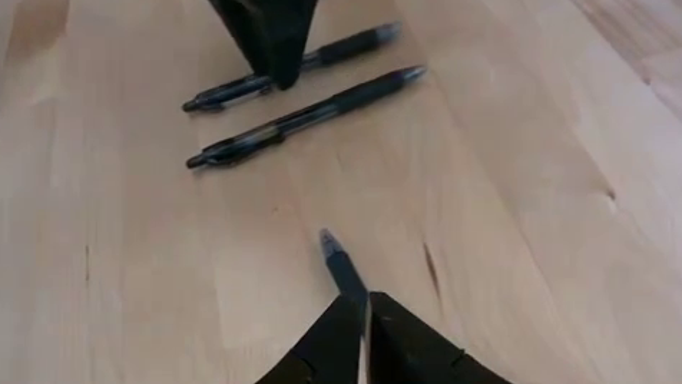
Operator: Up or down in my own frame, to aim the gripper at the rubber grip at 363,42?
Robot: Move up.
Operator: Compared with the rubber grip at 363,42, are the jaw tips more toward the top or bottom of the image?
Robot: The jaw tips are closer to the bottom edge than the rubber grip at 363,42.
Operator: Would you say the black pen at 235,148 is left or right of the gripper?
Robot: Left.
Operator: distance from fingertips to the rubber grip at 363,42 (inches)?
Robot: 8.5 in from the fingertips.
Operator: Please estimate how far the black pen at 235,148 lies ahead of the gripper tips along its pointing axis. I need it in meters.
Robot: Approximately 0.157 m.
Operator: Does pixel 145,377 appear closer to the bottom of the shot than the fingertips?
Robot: Yes.
